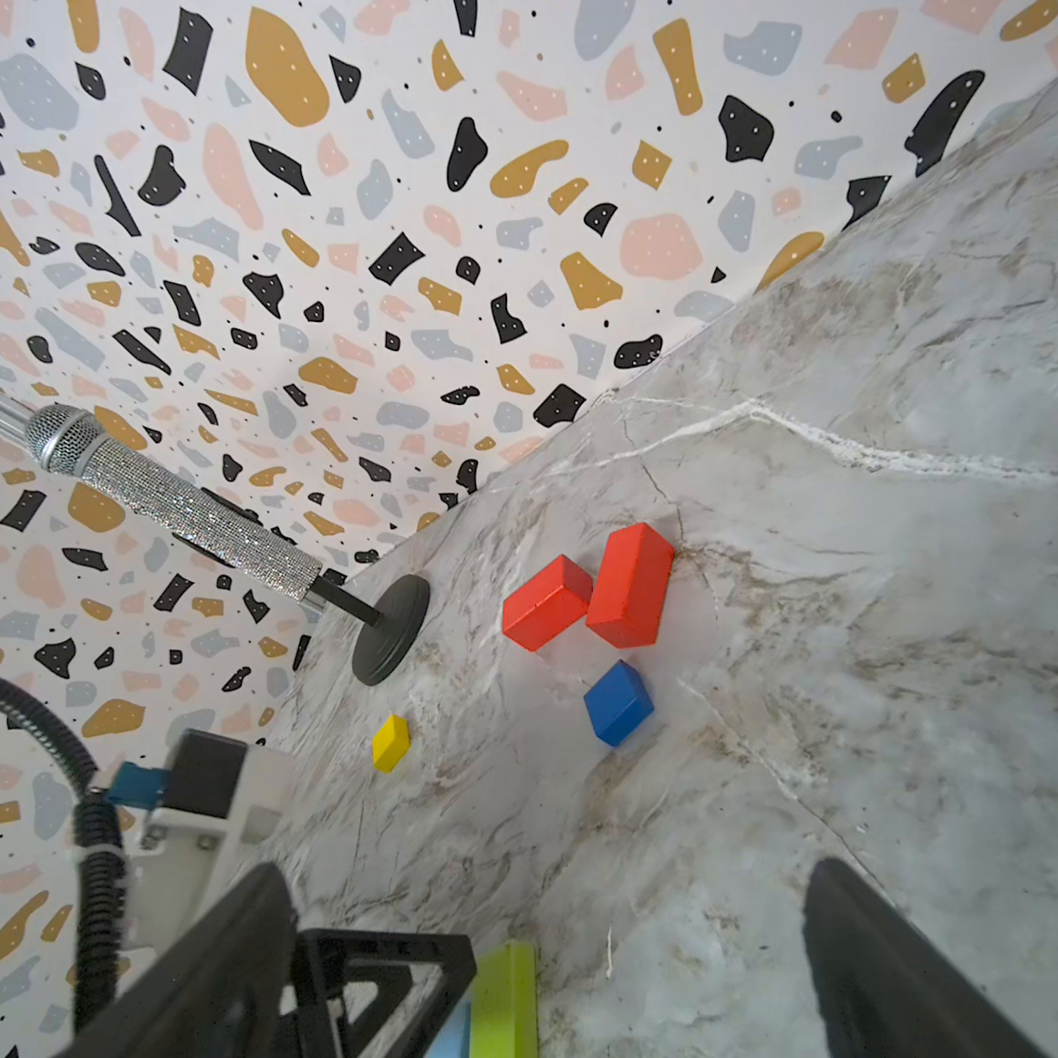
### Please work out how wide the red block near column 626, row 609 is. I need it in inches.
Around 1.6 inches, I'd say.

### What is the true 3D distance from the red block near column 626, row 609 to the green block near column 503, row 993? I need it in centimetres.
Looks like 17.7 centimetres.

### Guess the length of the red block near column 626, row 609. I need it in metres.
Looks like 0.067 metres.

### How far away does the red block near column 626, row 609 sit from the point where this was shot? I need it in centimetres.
The camera is 33.1 centimetres from the red block near column 626, row 609.

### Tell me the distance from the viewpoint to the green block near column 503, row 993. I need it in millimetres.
The green block near column 503, row 993 sits about 276 millimetres away.

